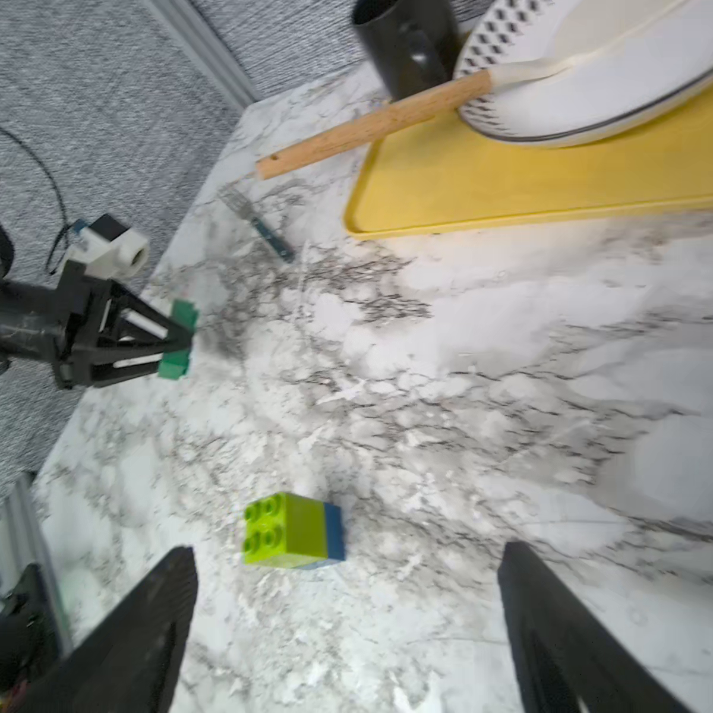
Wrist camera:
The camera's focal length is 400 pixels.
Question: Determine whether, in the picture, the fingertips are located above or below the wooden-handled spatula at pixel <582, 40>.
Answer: Below.

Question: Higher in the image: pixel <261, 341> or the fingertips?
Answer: Pixel <261, 341>.

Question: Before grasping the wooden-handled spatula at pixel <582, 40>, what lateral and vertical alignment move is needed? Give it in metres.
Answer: Right 0.176 m / up 0.145 m.

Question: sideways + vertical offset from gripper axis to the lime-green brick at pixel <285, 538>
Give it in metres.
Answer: Left 0.034 m / down 0.102 m.

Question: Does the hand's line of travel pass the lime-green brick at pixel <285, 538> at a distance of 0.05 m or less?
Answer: No.

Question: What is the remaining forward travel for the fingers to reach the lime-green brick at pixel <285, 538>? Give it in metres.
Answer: 0.092 m.

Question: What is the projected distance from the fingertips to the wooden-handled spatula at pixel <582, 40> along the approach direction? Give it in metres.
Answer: 0.300 m.

